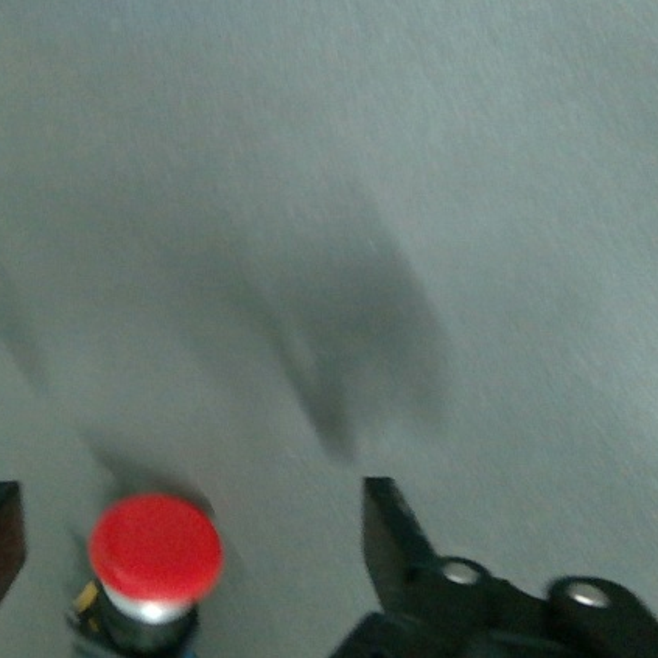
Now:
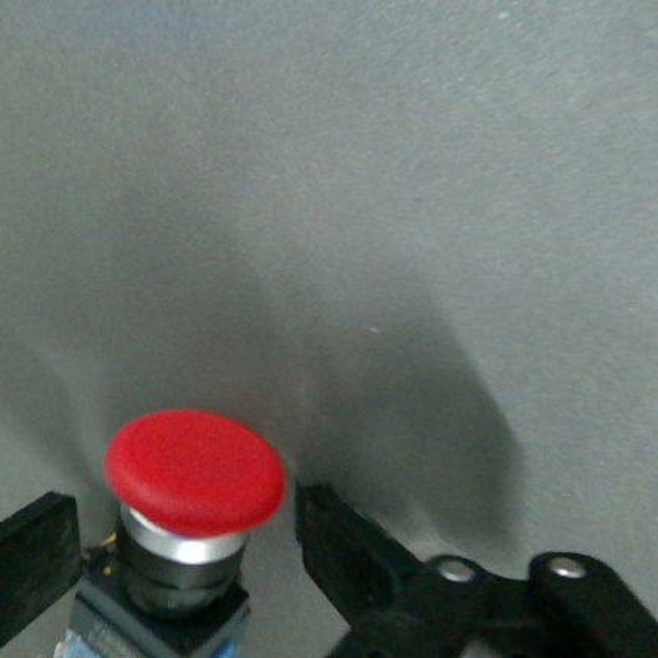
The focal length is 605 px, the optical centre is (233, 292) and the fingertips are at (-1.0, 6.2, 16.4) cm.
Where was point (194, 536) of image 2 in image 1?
[155, 605]
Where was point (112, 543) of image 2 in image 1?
[94, 601]
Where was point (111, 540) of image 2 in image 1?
[91, 595]
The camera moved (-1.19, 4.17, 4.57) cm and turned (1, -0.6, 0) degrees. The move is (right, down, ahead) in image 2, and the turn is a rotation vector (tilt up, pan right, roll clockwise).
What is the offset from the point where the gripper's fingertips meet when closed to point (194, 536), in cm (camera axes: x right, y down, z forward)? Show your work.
In image 1: (155, 605)
Lens distortion: small
Corrected for the turn = (155, 605) rotated by (-1, 0.6, 0) degrees = (161, 618)
Parallax in y = 618 - 536 = 82 px
Pixels from centre = 618 - 292 = 326 px
Depth = (focal length · move down - pixels from centre · move ahead) / parallax = (605 · 4.17 - 326 · 4.57) / 82 = (2522.85 - 1489.82) / 82 = 1033.03 / 82 = 12.6 cm
Right of the camera = (x - centre x) · depth / focal length = (194 - 233) · 12.6 / 605 = -0.8 cm
Down from the camera = (y - centre y) · depth / focal length = (536 - 292) · 12.6 / 605 = 5.1 cm
Offset = (right, down, depth) - fingertips = (-0.8, 5.1, 12.6) - (-1.0, 6.2, 16.4) = (0.2, -1.1, -3.8) cm
Between the fingers? maybe
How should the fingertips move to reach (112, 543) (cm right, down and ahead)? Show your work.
In image 1: (94, 601)
Lens distortion: small
Corrected for the turn = (94, 601) rotated by (-1, 0.6, 0) degrees = (99, 614)
Parallax in y = 614 - 543 = 71 px
Pixels from centre = 614 - 292 = 322 px
Depth = (focal length · move down - pixels from centre · move ahead) / parallax = (605 · 4.17 - 322 · 4.57) / 71 = (2522.85 - 1471.54) / 71 = 1051.31 / 71 = 14.8 cm
Right of the camera = (x - centre x) · depth / focal length = (112 - 233) · 14.8 / 605 = -3.0 cm
Down from the camera = (y - centre y) · depth / focal length = (543 - 292) · 14.8 / 605 = 6.1 cm
Offset = (right, down, depth) - fingertips = (-3.0, 6.1, 14.8) - (-1.0, 6.2, 16.4) = (-2.0, -0.1, -1.6) cm
Between the fingers? yes
